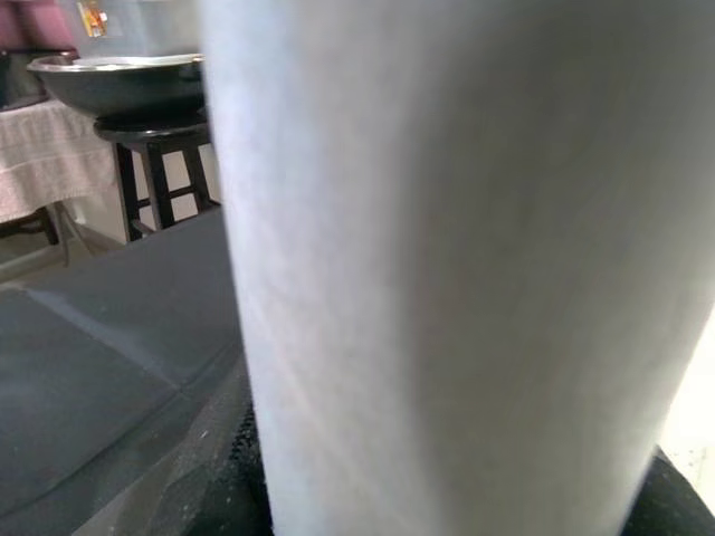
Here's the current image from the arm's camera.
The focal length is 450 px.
* **depth difference (the surface at 132,214 farther than the surface at 28,517):** 77.0 centimetres
* **d(the surface at 659,471, the surface at 3,171):** 100.8 centimetres
* **camera range to the surface at 3,171:** 79.3 centimetres
* **far object the surface at 40,170 vs the surface at 659,471:** the surface at 40,170
* **camera range to the surface at 8,363:** 22.0 centimetres
* **the surface at 375,505 distance to camera:** 6.2 centimetres
